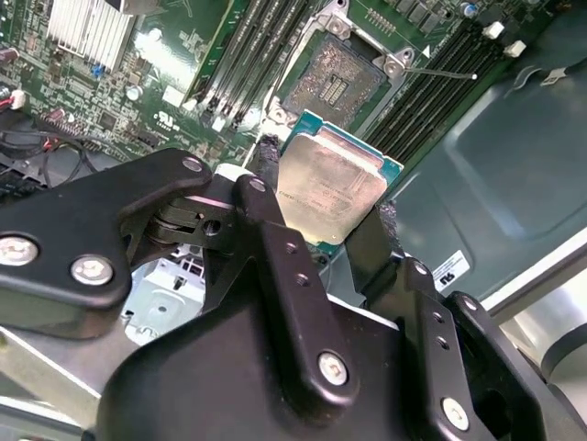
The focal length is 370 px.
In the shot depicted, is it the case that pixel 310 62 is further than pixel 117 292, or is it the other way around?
pixel 310 62

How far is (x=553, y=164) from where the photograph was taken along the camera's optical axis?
0.601ft

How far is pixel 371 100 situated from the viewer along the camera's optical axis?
0.860ft

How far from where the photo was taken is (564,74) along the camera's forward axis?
204 mm

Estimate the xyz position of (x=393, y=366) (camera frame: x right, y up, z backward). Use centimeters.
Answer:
(2.2, -3.3, -8.0)

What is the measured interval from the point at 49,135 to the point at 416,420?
0.317 m

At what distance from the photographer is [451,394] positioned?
0.071m

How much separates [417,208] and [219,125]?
0.508 feet

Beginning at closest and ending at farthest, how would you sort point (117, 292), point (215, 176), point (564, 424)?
point (117, 292) < point (564, 424) < point (215, 176)

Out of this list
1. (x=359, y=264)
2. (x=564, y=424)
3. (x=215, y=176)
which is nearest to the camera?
(x=564, y=424)

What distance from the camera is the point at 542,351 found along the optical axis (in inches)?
12.33

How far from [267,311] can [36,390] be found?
41mm

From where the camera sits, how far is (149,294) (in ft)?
0.881

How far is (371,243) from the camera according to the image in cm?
14.2

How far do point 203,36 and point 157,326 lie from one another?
218 millimetres

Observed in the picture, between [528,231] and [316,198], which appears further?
[528,231]

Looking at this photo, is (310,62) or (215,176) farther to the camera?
(310,62)

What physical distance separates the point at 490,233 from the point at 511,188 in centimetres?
2.9

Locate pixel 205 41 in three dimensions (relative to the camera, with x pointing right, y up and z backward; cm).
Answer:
(-5.8, 11.9, -24.4)

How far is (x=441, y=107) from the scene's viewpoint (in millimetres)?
262

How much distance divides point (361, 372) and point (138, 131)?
0.267m

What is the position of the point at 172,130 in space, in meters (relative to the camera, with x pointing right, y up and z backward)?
(-0.092, 0.068, -0.281)

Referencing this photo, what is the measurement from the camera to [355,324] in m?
0.086
